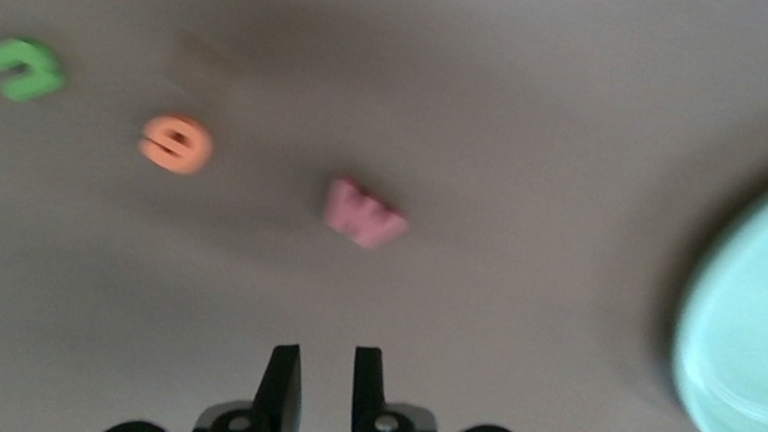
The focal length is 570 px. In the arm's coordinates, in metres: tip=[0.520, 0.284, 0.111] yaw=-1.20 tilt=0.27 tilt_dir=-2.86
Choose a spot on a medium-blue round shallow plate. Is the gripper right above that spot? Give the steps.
Medium-blue round shallow plate: pixel (754, 338)
Spot straight below the gripper: (346, 213)
Offset right in the image ~ 0.208 m
Offset up in the image ~ -0.071 m
Image right, in the arm's axes = (cos(yaw), sin(yaw)) = (cos(-1.20), sin(-1.20)) = (0.362, -0.932)
Image up, in the arm's axes = (-sin(yaw), cos(yaw)) = (0.932, 0.362)
Move = offset right * image right + offset up * image up = 0.208 * (0.362, -0.932) + (-0.071) * (0.932, 0.362) = (0.009, -0.220) m
Target = tip + move = (0.520, 0.284) + (0.009, -0.220) = (0.529, 0.064) m
Distance to move = sqrt(0.009**2 + (-0.220)**2) = 0.220 m
Lined up (within 0.02 m)? 0.220 >= 0.02, so no
